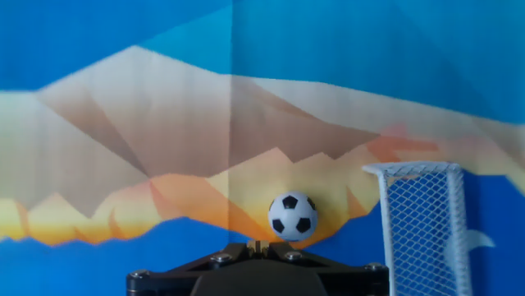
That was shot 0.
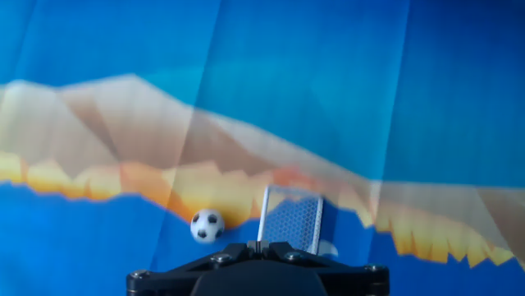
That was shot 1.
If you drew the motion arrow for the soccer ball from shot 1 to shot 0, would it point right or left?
right
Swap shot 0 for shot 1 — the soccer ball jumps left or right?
left
